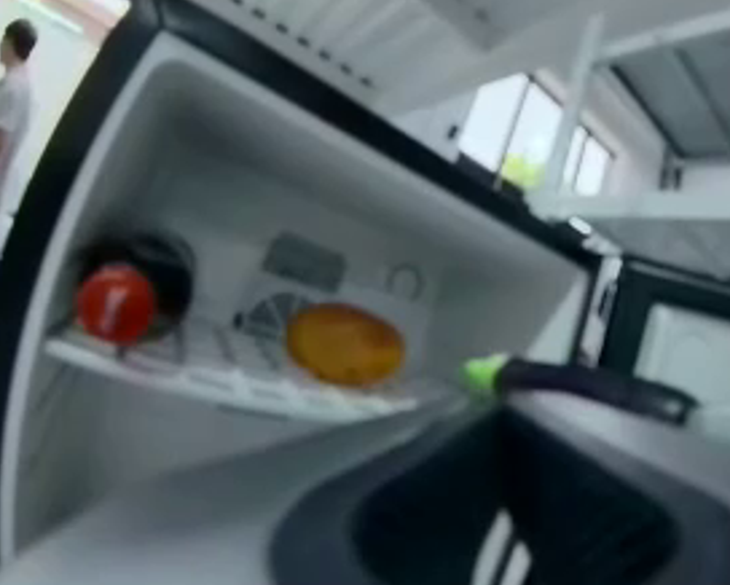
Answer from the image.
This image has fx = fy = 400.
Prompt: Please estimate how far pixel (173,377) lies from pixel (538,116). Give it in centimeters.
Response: 482.1 centimeters

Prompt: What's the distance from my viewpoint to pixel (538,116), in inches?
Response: 160.3 inches

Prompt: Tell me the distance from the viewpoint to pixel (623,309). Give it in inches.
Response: 11.9 inches

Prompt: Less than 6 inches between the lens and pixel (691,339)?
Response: nope

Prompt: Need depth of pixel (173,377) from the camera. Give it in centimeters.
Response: 22.5 centimeters

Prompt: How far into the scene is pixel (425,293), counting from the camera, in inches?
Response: 20.2 inches

